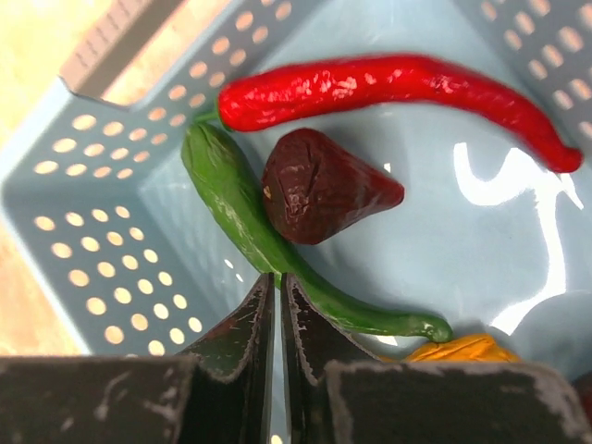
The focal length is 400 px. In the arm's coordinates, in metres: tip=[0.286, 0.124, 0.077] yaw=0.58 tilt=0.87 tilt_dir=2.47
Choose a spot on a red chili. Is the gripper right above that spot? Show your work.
Red chili: at (325, 190)
Spot straight below the gripper: (321, 257)
Offset right in the picture ≈ 0.011 m
Offset up in the picture ≈ 0.033 m
Picture right, in the arm's axes = (cos(yaw), sin(yaw)) = (cos(0.58), sin(0.58)) = (0.836, 0.548)
Picture up, in the arm's axes = (-sin(yaw), cos(yaw)) = (-0.548, 0.836)
Move = offset right × picture right + offset up × picture up = 0.011 × (0.836, 0.548) + 0.033 × (-0.548, 0.836) = (-0.009, 0.034) m
Goal = tip + move = (0.286, 0.124) + (-0.009, 0.034) = (0.277, 0.158) m
Distance to move = √((-0.009)² + 0.034²) = 0.035 m
Lined up (within 0.02 m)? 0.035 ≥ 0.02, so no
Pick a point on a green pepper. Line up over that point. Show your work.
Green pepper: at (224, 180)
Spot straight below the gripper: (321, 257)
Offset right in the picture ≈ -0.041 m
Offset up in the picture ≈ 0.039 m
Picture right, in the arm's axes = (cos(yaw), sin(yaw)) = (cos(0.58), sin(0.58)) = (0.836, 0.548)
Picture up, in the arm's axes = (-sin(yaw), cos(yaw)) = (-0.548, 0.836)
Move = offset right × picture right + offset up × picture up = -0.041 × (0.836, 0.548) + 0.039 × (-0.548, 0.836) = (-0.056, 0.010) m
Goal = tip + move = (0.286, 0.124) + (-0.056, 0.010) = (0.230, 0.134) m
Distance to move = √((-0.056)² + 0.010²) = 0.057 m
Lined up to begin with (within 0.02 m)? 0.057 ≥ 0.02, so no
